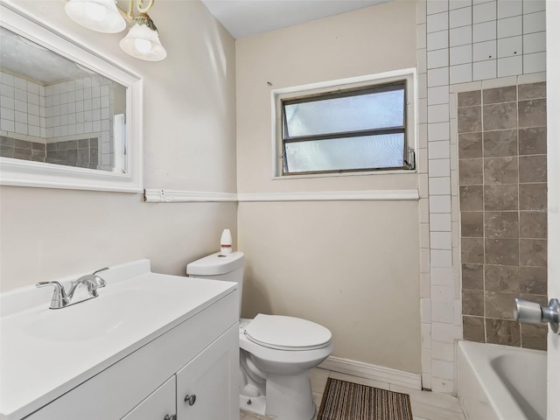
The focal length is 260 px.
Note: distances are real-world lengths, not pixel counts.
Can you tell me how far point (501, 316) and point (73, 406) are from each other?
1878mm

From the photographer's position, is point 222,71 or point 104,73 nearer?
point 104,73

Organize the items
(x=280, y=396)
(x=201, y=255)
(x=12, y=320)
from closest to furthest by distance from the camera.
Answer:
(x=12, y=320) → (x=280, y=396) → (x=201, y=255)

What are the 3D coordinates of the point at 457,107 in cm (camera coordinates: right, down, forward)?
(102, -59, 150)

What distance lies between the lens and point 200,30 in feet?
5.29

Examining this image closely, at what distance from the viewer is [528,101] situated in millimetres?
1380

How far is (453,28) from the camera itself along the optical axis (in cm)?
150

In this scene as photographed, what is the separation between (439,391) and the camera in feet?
5.04

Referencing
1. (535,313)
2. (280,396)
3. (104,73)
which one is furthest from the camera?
(280,396)

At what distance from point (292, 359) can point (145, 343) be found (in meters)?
0.81

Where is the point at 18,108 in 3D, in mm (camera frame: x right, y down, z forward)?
(-806, -312, 808)

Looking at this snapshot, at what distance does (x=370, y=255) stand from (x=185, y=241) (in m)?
1.13

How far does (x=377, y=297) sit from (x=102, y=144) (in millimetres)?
1676

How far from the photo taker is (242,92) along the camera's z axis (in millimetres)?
1993

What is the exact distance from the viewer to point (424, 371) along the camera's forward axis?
5.13 feet

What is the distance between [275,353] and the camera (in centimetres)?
126

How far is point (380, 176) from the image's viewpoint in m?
1.66

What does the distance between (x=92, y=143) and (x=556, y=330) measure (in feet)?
4.74

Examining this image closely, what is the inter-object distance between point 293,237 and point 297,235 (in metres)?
0.03

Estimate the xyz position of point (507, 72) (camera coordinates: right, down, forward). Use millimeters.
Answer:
(1235, -747, 1418)

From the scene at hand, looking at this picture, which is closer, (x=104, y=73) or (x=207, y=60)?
(x=104, y=73)

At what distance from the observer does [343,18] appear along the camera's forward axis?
1.73 m

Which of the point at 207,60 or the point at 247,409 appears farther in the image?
the point at 207,60
